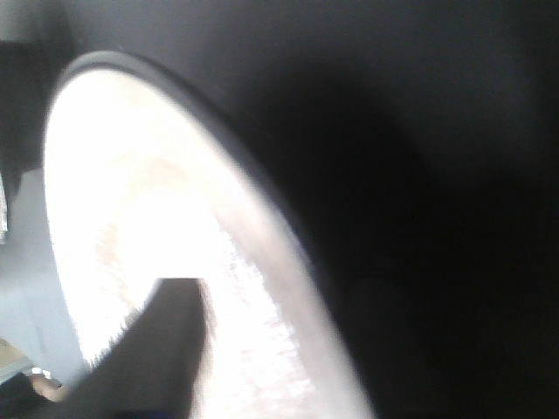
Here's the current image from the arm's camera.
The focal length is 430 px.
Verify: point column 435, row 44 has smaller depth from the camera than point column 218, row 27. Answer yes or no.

Yes

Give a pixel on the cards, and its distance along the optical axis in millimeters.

Not in view

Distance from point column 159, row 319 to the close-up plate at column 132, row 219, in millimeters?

106

